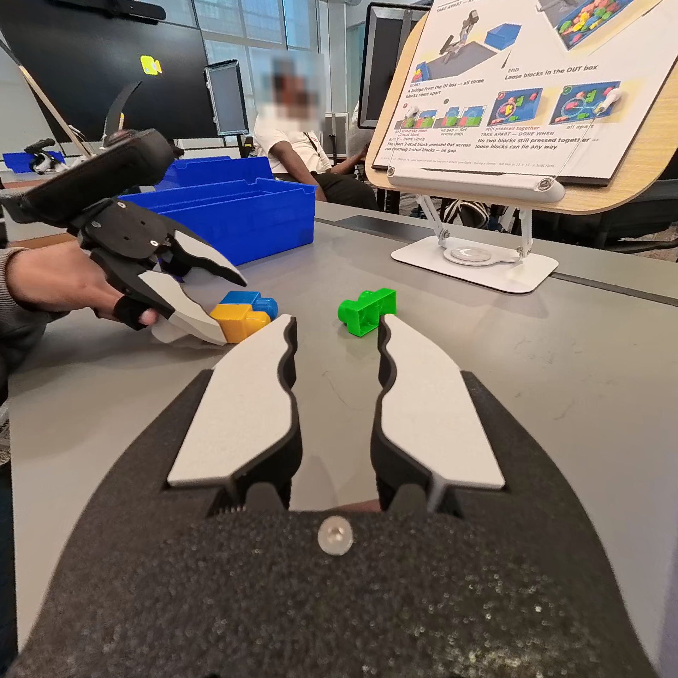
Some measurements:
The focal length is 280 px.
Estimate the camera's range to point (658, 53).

24.8 cm

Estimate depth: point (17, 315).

25.7 cm

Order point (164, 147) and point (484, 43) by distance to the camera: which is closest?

Point (164, 147)

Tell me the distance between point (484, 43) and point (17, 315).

57.6 cm

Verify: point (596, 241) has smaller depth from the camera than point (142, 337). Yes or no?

No

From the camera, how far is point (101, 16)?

257.0 cm

